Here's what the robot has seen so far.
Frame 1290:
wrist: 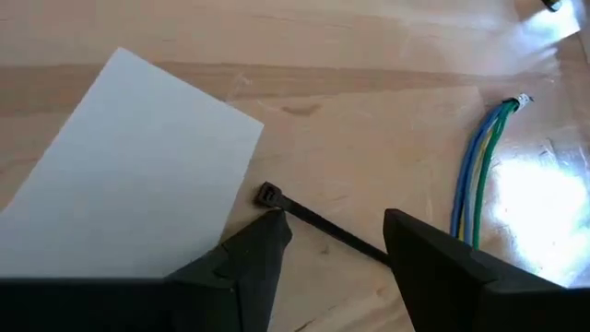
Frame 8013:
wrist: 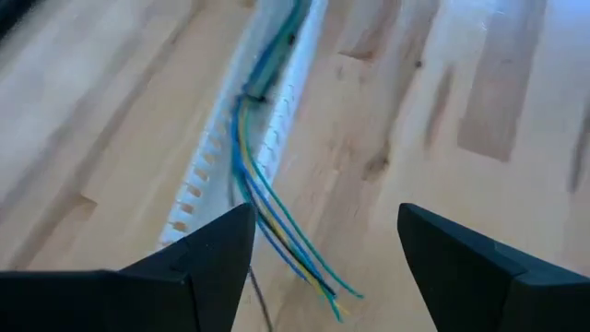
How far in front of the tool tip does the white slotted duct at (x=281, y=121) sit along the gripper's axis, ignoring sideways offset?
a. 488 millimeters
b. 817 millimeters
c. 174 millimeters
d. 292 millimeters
c. 174 millimeters
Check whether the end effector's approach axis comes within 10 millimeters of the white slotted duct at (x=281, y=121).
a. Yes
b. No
b. No
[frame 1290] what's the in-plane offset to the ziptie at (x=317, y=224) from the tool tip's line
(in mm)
3 millimeters to the left / 3 millimeters down
